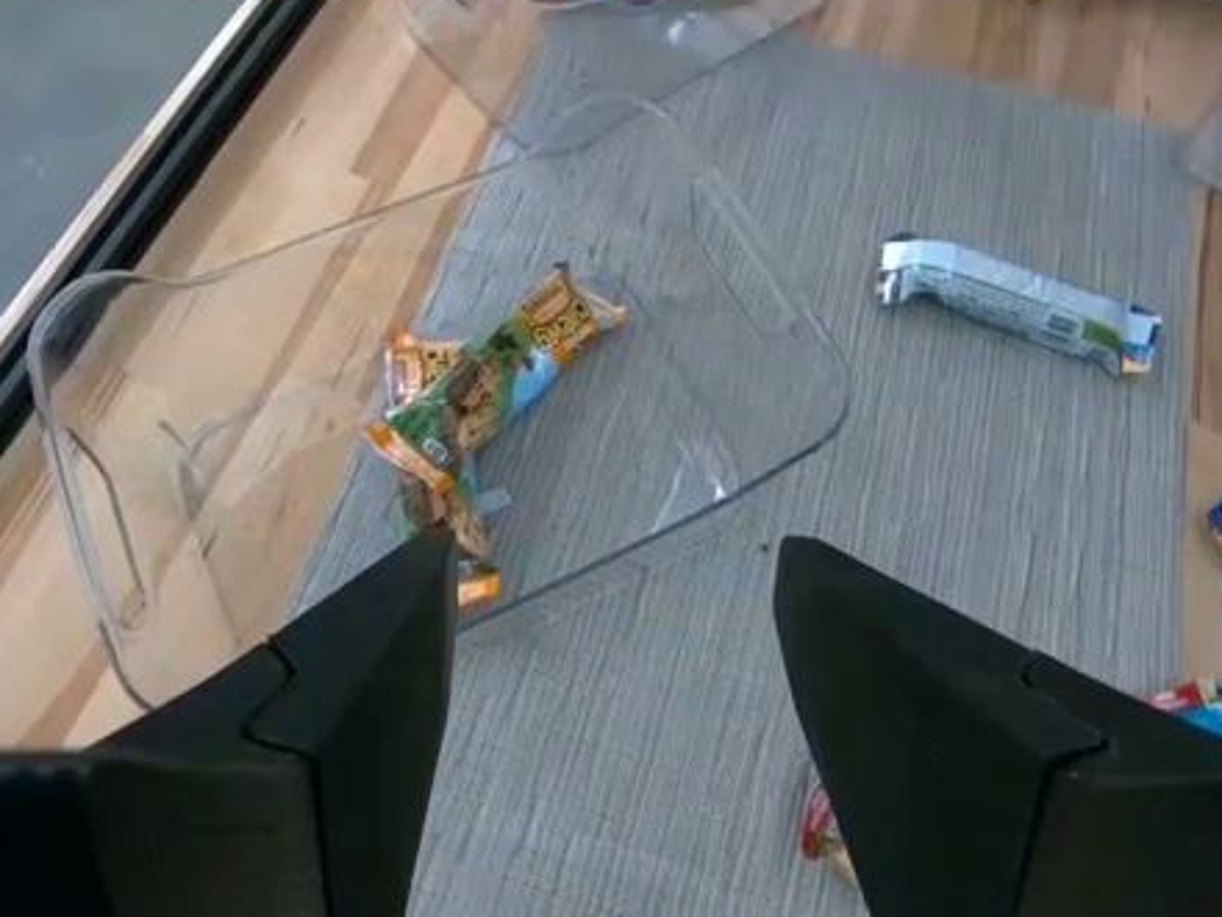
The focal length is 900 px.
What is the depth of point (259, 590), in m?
0.398
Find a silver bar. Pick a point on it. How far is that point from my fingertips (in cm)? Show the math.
Where the fingertips would meet: at (634, 582), depth ~ 11.0 cm
Silver bar: at (1020, 304), depth ~ 44.2 cm
Forward = object depth - fingertip depth = 44.2 - 11.0 = 33.2 cm
Right of the fingertips ~ 22.2 cm
Down from the fingertips ~ -7.9 cm
Straight-line distance = sqrt(forward**2 + right**2 + down**2) = sqrt(33.2**2 + 22.2**2 + (-7.9)**2) = 40.7 cm
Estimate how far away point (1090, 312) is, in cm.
44.1
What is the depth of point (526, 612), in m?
0.404
